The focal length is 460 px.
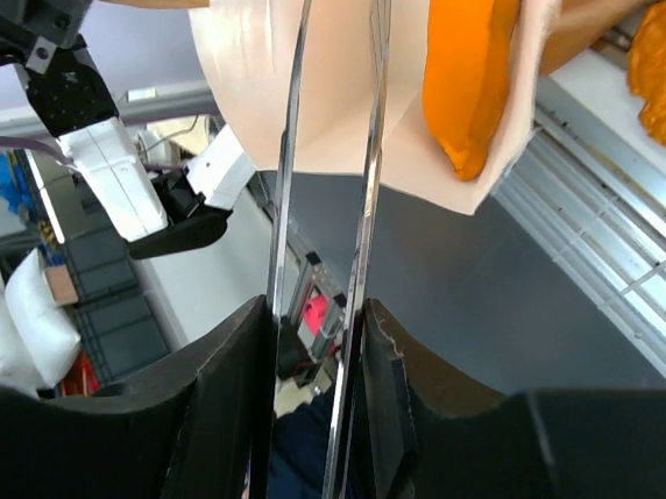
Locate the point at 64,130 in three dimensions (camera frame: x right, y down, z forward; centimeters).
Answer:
(-22.9, -10.1, 38.6)

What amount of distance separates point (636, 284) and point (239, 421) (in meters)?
0.44

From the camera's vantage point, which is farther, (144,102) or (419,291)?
(144,102)

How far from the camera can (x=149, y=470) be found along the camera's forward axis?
56mm

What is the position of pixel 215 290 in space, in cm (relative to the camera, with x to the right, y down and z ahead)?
(-65.6, 22.8, 255.7)

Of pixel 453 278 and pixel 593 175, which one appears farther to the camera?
pixel 453 278

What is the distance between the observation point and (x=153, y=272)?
2.53 meters

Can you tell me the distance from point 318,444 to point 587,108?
997mm

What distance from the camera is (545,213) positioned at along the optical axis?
0.48 meters

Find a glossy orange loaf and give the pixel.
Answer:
(468,73)

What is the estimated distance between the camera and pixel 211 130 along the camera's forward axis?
1084 mm

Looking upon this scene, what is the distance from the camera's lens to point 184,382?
77mm

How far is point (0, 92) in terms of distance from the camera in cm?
65.6

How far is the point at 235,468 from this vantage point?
0.327 ft

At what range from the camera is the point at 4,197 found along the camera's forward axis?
2894mm

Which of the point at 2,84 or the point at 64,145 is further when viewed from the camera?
the point at 2,84

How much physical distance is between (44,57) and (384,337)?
0.885ft

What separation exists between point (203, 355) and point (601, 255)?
454 mm
